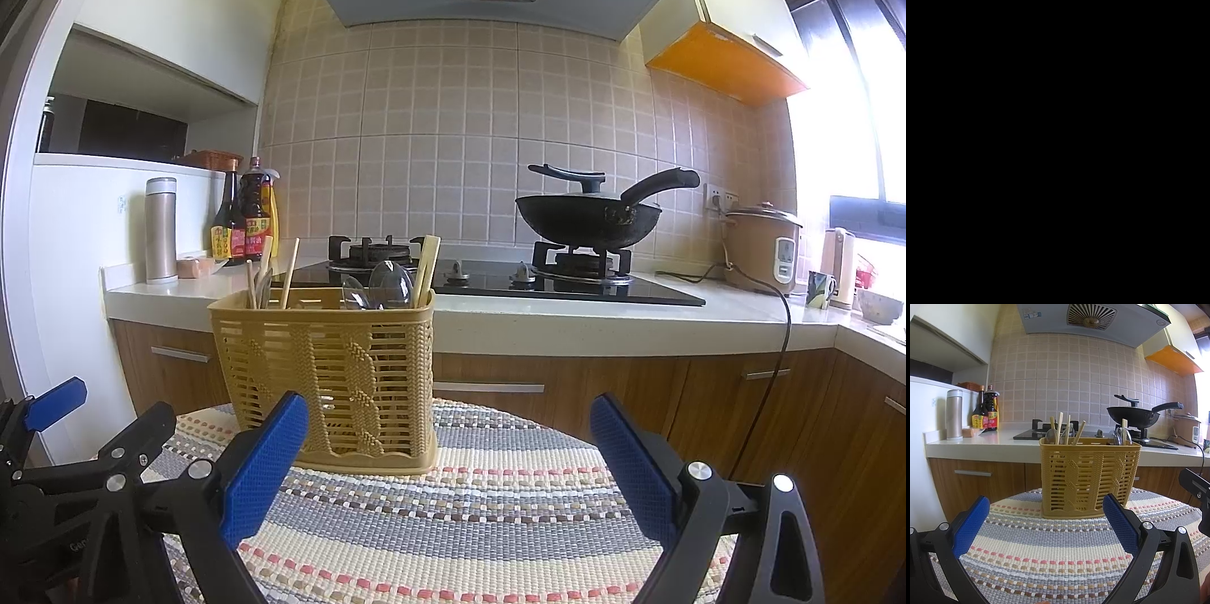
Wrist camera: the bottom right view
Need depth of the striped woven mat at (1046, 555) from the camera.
17.2 cm

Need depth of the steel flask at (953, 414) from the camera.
41.8 cm

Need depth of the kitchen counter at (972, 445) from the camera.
36.2 cm

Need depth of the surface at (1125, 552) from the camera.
16.7 cm

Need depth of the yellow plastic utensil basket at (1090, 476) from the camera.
23.4 cm

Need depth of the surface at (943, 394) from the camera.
42.5 cm

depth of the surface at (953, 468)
38.5 cm

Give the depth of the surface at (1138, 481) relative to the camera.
43.0 cm

